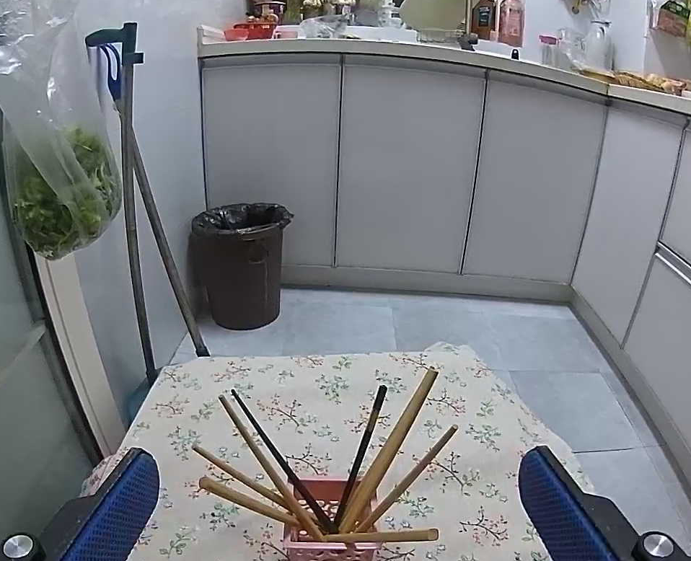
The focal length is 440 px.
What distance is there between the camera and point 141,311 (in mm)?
775

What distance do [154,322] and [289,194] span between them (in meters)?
0.559

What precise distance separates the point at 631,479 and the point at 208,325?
1188mm

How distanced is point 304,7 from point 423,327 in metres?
1.338

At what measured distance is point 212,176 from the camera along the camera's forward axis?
1.299m

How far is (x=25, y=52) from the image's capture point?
218 millimetres

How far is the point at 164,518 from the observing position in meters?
0.406

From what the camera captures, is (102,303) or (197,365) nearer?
(197,365)

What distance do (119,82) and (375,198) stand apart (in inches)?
32.52

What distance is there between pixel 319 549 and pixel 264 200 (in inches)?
45.36

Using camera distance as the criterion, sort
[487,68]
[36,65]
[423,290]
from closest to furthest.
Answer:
[36,65] → [487,68] → [423,290]

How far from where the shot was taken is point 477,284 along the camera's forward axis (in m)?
1.445

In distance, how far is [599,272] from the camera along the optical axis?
1.231 m

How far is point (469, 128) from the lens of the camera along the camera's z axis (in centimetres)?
121.3

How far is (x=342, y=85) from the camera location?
3.851 feet

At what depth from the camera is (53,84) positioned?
0.849ft

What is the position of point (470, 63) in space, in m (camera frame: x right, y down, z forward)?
(0.349, -0.620, 1.119)

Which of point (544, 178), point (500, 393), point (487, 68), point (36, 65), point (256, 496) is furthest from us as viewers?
point (544, 178)

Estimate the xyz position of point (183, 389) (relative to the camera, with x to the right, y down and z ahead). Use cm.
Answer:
(-23.8, 15.6, 60.8)

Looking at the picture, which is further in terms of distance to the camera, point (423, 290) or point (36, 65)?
point (423, 290)

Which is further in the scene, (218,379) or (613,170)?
(613,170)

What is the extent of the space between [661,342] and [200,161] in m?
1.362

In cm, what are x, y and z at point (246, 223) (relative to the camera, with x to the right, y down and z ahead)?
(-29.2, -17.1, 129.4)
